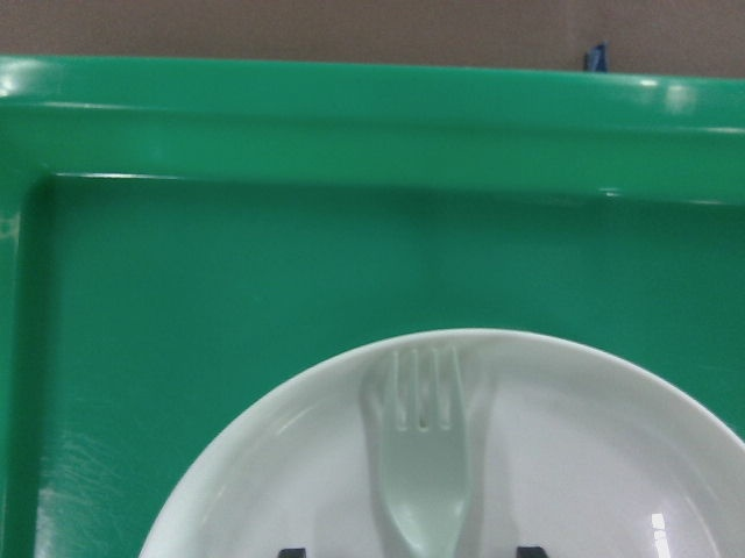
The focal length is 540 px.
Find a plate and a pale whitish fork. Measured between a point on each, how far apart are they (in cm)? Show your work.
Plate: at (598, 462), depth: about 15.3 cm
Pale whitish fork: at (425, 471), depth: about 15.1 cm
Difference in the image plane: about 5.0 cm
Depth difference = 15.3 - 15.1 = 0.2 cm
Distance = sqrt(difference in the image plane^2 + depth difference^2) = sqrt(5.0^2 + 0.2^2) = 5.0 cm
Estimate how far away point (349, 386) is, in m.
0.148
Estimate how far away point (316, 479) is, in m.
0.153
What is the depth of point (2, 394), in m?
0.160
